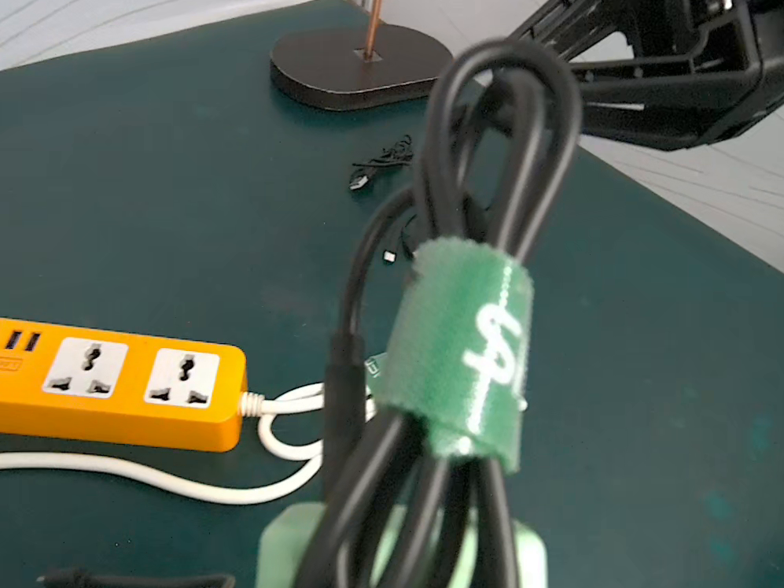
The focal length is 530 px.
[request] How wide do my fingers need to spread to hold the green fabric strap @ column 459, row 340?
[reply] 1.9 centimeters
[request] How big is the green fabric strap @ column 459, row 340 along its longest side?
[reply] 2.8 centimeters
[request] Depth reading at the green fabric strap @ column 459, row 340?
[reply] 6.9 centimeters
